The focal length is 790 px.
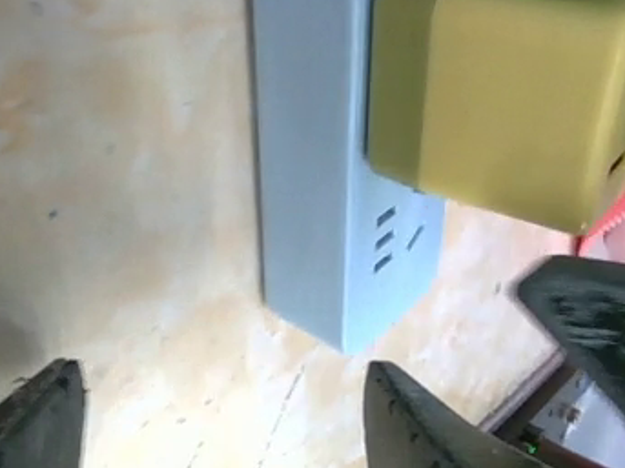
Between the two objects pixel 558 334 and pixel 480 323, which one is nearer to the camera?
pixel 558 334

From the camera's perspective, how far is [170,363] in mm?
181

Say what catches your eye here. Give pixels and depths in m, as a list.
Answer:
- strip (312, 115): 0.163 m

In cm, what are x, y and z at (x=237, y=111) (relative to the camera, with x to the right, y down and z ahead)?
(-1.7, -2.6, 17.1)

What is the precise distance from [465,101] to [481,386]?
26.5 cm

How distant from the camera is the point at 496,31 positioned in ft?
0.437

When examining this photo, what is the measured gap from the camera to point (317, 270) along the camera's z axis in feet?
0.601

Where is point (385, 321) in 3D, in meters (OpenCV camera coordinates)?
(0.018, 0.022, 0.202)

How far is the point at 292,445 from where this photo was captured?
24.5cm

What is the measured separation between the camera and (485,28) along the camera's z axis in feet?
0.439

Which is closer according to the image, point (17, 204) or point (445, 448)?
point (445, 448)

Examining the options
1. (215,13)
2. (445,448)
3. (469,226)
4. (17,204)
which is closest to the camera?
(445,448)

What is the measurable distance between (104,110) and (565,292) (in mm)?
85

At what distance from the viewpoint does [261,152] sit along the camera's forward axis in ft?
0.592

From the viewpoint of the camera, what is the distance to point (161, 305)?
0.171 metres

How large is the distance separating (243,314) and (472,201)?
0.073 meters

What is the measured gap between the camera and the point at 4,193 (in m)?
0.129
